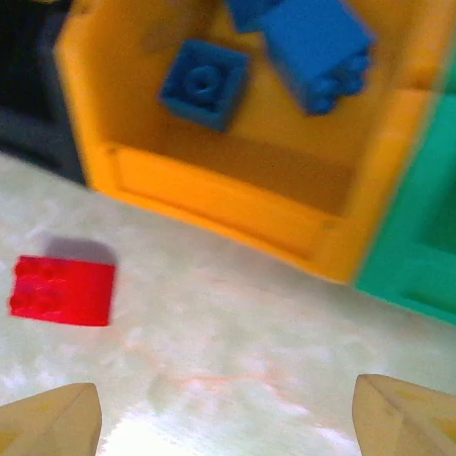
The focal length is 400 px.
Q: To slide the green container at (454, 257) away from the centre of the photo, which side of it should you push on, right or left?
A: Left
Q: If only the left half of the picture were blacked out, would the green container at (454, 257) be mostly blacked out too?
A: No
